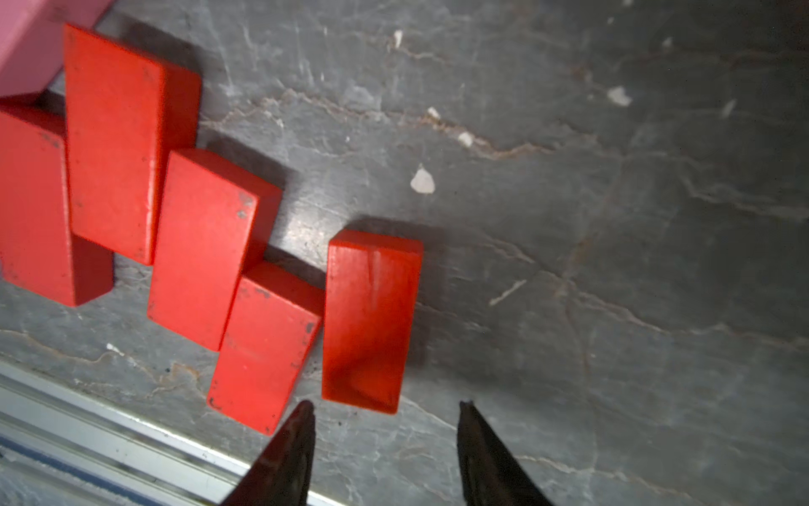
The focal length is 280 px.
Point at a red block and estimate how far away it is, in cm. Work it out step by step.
Location: (372, 319)
Edge pixels: (324, 315), (411, 328)
Apparent size = sqrt((411 - 324)^2 + (328 - 315)^2) = 88 px
Real size: about 2.8 cm
Depth = focal length * real size / apparent size = 280 * 2.8 / 88 = 8.9 cm
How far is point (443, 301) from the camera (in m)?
0.10
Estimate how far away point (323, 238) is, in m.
0.10
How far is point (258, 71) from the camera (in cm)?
8.5
